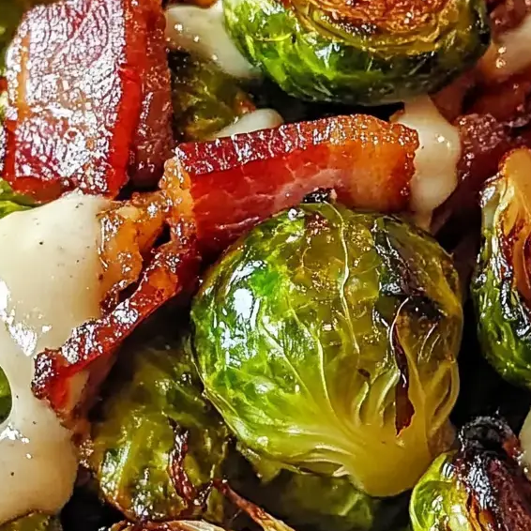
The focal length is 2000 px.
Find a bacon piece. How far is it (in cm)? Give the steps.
Position in the image: (289, 174)
Opposite edges: (168, 195), (417, 145)
Size in pixels = √((417 − 168)² + (195 − 145)²) = 254 px
Real size ≈ 3.0 cm
Depth = focal length × real size / size in pixels = 2000 × 3.0 / 254 = 23.6 cm
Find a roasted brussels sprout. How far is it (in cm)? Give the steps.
Position in the image: (333, 344)
Opposite edges: (266, 219), (411, 482)
Size in pixels = √((411 − 266)² + (482 − 219)²) = 300 px
Real size ≈ 3.5 cm
Depth = focal length × real size / size in pixels = 2000 × 3.5 / 300 = 23.3 cm
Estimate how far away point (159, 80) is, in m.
0.25
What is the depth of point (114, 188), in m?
0.24
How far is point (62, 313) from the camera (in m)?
0.23
